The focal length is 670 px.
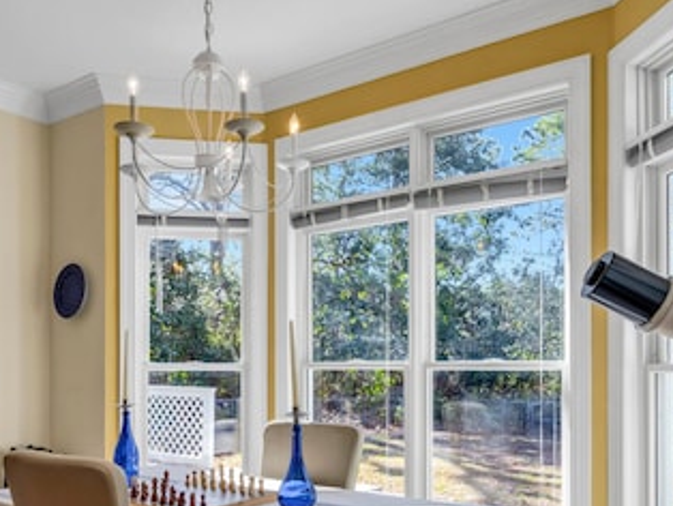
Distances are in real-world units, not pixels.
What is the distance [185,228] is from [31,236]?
92cm

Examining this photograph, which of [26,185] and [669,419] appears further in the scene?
[26,185]

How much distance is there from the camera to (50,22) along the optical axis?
3202mm

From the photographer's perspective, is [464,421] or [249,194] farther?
[249,194]

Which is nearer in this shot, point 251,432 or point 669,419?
point 669,419

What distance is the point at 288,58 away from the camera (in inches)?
139

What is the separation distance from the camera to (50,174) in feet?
13.3

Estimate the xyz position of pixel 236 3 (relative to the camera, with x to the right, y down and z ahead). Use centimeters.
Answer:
(-42, -102, 302)

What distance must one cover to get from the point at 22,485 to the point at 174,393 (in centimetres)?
212

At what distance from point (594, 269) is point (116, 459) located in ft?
5.41

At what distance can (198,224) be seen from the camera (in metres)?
3.77

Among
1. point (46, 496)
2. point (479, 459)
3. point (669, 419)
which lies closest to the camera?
point (46, 496)

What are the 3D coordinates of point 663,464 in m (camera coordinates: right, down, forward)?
(1.21, 0.78, 2.39)

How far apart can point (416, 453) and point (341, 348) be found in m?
0.69

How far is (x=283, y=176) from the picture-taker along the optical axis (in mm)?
3712

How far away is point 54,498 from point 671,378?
6.81 ft

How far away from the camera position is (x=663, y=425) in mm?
2411

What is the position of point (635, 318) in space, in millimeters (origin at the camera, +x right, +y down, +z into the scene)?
(598, 134, 1339)

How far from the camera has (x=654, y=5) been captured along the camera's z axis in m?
2.51

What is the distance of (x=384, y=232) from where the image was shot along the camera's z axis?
3.40 m

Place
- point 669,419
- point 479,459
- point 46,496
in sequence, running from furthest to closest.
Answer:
1. point 479,459
2. point 669,419
3. point 46,496

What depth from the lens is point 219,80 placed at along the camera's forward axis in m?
3.57

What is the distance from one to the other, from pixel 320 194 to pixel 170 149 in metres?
0.86
